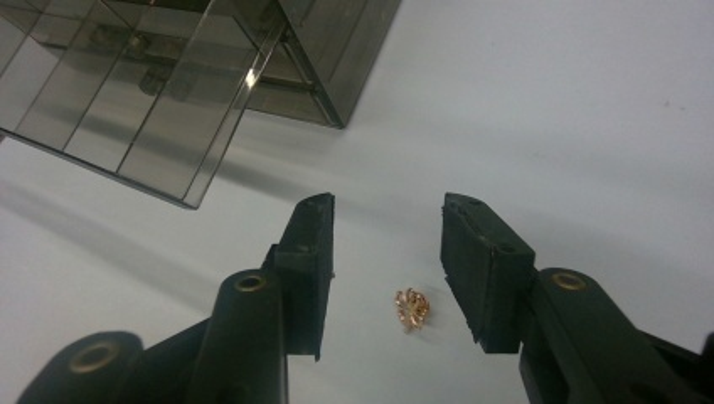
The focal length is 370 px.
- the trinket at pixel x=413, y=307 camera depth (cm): 15
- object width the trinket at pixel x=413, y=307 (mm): 14
